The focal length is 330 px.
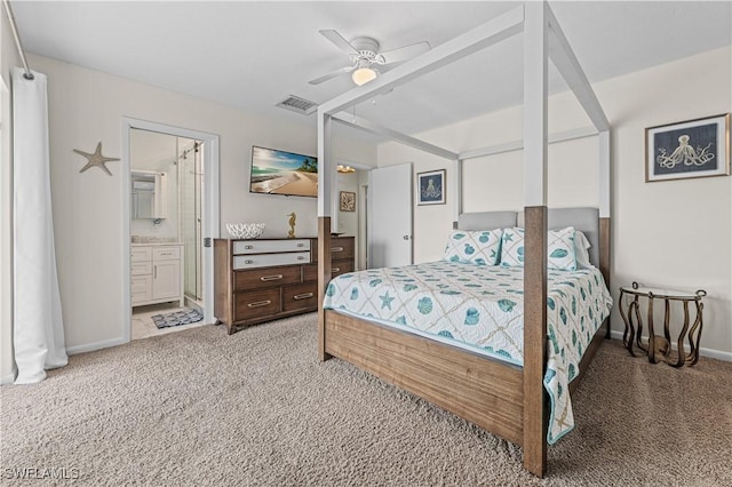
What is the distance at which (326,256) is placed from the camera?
259 cm

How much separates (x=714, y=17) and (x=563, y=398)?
2.73 meters

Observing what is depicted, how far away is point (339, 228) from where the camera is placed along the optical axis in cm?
604

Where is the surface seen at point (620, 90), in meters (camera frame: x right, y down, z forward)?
(2.33, -1.40, 3.02)

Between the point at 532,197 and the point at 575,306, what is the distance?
2.95 feet

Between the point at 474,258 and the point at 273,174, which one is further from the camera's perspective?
the point at 273,174

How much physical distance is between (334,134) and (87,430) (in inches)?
161

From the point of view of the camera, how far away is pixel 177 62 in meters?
2.76

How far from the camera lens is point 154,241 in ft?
15.8

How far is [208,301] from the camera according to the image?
146 inches

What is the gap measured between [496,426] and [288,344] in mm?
1939

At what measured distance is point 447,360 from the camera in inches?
68.6

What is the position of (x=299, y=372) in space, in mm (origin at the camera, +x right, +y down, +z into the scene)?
(-486, 935, 2402)

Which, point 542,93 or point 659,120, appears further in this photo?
point 659,120

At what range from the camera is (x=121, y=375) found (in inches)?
93.2

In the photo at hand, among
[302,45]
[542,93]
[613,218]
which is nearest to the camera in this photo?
[542,93]

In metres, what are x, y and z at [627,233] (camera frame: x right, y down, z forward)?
(2.38, -0.09, 3.02)

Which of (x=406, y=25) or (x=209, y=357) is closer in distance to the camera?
(x=406, y=25)

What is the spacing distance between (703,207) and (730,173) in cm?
29

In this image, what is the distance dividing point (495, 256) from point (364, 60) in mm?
2113

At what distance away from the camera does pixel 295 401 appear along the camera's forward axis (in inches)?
78.3

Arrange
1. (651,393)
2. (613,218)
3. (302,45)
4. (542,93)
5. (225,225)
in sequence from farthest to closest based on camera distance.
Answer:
(225,225) > (613,218) > (302,45) > (651,393) > (542,93)

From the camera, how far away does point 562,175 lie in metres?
3.40
